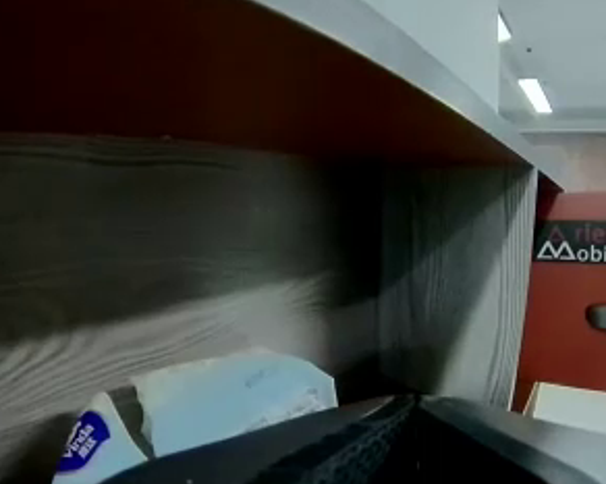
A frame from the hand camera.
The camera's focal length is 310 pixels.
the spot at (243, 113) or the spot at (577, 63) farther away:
The spot at (577, 63).
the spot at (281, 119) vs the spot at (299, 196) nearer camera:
The spot at (281, 119).
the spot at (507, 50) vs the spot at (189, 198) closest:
The spot at (189, 198).
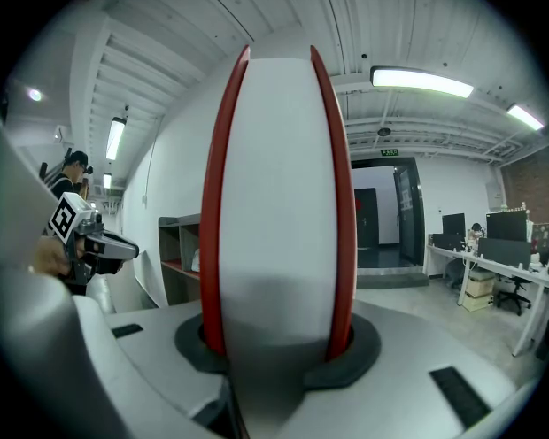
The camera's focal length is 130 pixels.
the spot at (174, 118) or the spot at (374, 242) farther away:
The spot at (374, 242).
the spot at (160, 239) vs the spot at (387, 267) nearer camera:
The spot at (160, 239).
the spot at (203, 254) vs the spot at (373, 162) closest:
The spot at (203, 254).
